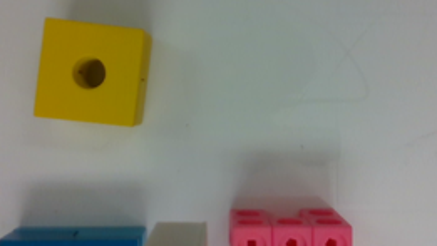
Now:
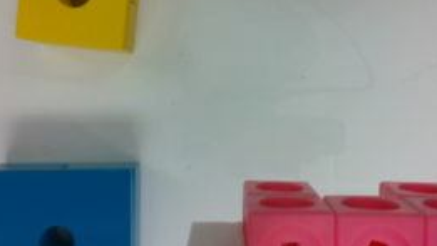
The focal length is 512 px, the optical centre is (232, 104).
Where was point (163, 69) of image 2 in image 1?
[169, 139]
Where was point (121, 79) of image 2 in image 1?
[130, 148]
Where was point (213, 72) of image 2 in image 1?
[216, 143]
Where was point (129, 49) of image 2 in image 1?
[139, 122]
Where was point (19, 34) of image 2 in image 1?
[37, 113]
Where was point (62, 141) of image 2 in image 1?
[73, 206]
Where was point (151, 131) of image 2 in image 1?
[157, 198]
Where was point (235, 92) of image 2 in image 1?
[236, 162]
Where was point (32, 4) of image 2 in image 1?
[50, 85]
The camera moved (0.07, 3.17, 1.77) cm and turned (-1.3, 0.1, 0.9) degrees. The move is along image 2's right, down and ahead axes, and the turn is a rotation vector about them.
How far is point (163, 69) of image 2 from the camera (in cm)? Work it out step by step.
In image 1: (169, 139)
Lens distortion: small
With the camera's turn undone = (169, 139) rotated by (1.3, -0.1, -0.9) degrees = (169, 128)
Disparity in y = 128 − 69 = 59 px
Pixels from centre = 128 − 104 = 24 px
Depth = (focal length × move down − pixels from centre × move ahead) ÷ disparity = (512 × 3.17 − 24 × 1.77) ÷ 59 = (1623.04 − 42.48) ÷ 59 = 1580.56 ÷ 59 = 26.8 cm
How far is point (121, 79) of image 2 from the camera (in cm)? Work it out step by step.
In image 1: (130, 148)
Lens distortion: small
With the camera's turn undone = (130, 148) rotated by (1.3, -0.1, -0.9) degrees = (130, 138)
Disparity in y = 138 − 79 = 59 px
Pixels from centre = 138 − 104 = 34 px
Depth = (focal length × move down − pixels from centre × move ahead) ÷ disparity = (512 × 3.17 − 34 × 1.77) ÷ 59 = (1623.04 − 60.18) ÷ 59 = 1562.86 ÷ 59 = 26.5 cm
